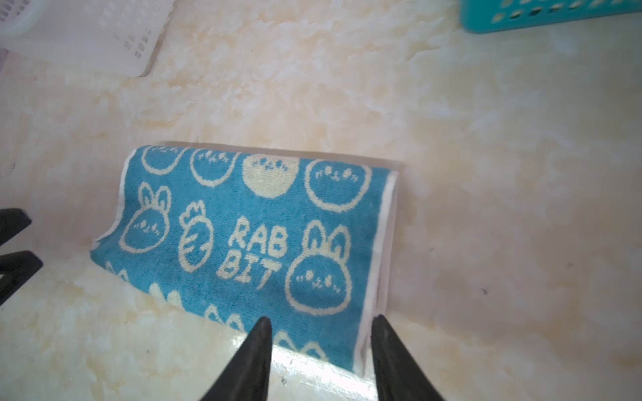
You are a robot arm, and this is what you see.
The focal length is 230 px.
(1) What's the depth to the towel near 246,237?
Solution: 19.1 centimeters from the camera.
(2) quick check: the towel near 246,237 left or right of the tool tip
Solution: Left, no doubt.
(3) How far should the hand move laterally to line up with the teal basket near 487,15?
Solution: Probably 12.0 centimeters right.
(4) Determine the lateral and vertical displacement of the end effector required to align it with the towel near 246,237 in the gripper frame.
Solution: It's 6.0 centimeters left and 2.5 centimeters down in the gripper's frame.
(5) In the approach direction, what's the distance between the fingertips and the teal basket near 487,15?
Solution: About 13.2 centimeters along the axis.
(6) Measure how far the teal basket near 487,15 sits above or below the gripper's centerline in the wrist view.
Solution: Estimate: 12.5 centimeters up.
